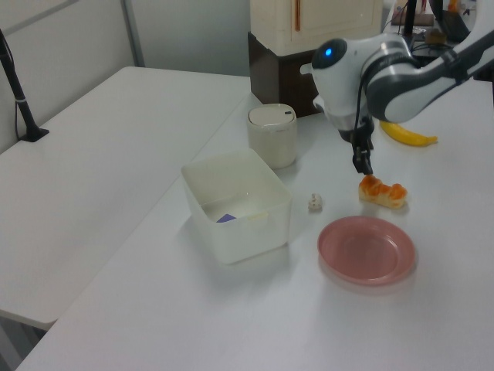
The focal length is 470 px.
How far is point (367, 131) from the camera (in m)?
0.978
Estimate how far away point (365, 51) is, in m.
0.836
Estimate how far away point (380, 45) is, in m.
0.840
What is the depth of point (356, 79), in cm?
86.4
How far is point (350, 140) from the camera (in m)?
0.996
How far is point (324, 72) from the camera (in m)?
0.838
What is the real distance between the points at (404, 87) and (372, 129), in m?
0.218
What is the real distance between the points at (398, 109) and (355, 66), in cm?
11.8
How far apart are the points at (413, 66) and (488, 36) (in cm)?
12.1
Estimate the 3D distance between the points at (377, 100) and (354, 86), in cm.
8.0
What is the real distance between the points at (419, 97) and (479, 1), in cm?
17.8
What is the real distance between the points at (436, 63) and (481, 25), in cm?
8.6
